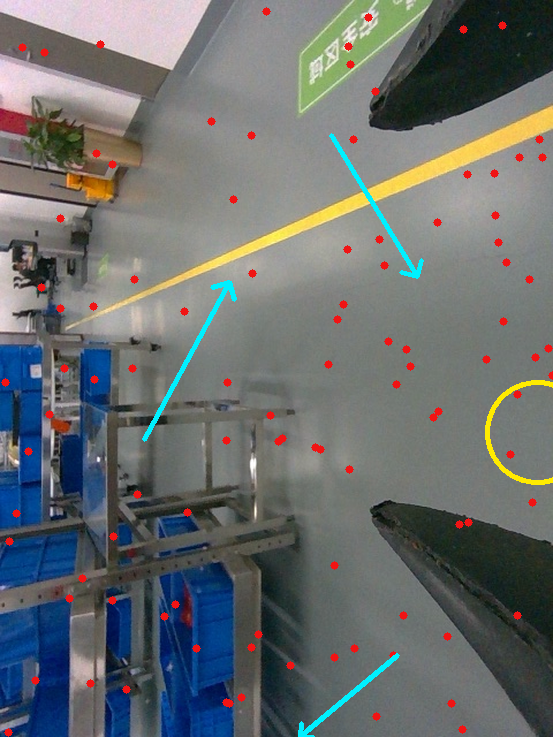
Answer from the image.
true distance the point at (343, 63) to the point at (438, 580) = 2.02 m
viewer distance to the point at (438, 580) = 0.08 m
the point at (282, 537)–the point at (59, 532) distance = 1.02 m
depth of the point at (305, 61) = 1.96 m
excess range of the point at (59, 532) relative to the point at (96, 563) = 0.34 m
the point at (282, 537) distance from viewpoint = 1.92 m
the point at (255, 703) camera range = 1.68 m
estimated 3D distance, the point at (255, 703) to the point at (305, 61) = 2.54 m
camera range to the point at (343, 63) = 1.73 m
